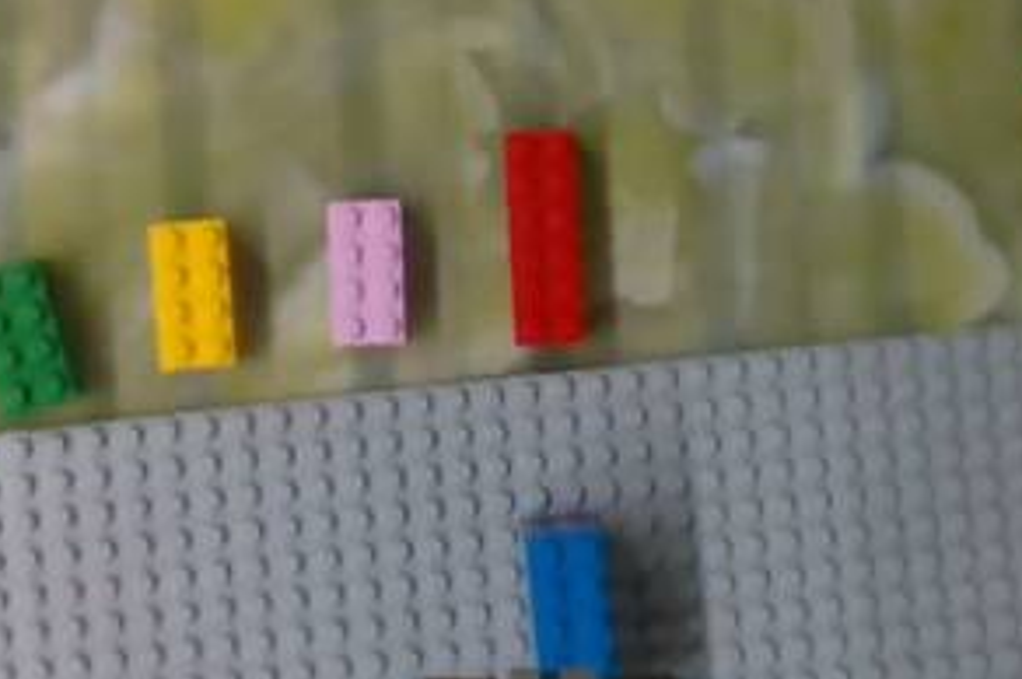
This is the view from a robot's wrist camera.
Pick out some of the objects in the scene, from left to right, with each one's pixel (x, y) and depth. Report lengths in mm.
yellow lego brick: [190, 264], 341 mm
pink lego brick: [365, 239], 346 mm
red lego brick: [540, 169], 346 mm

